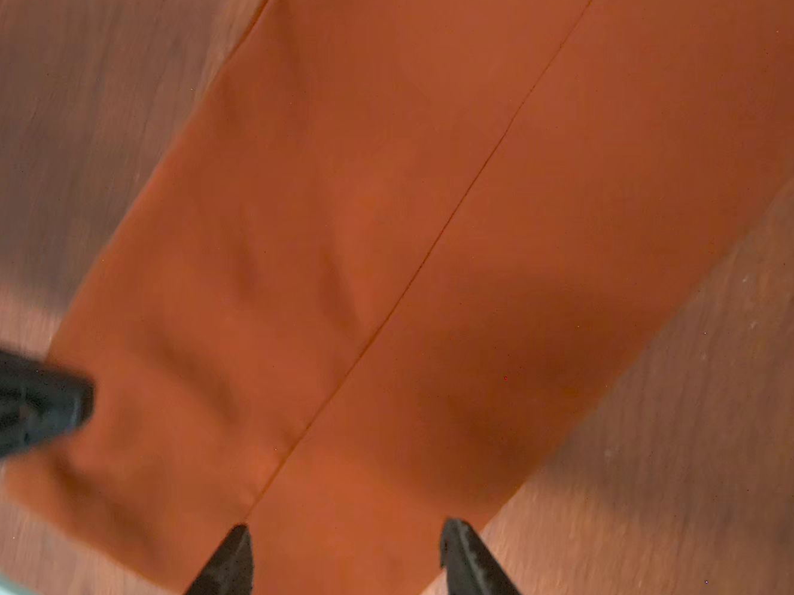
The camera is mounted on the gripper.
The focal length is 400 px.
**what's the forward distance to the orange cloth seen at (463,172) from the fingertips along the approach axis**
13.0 cm

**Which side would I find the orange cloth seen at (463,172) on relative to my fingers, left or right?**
Right

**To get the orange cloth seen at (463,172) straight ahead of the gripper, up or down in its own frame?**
Up

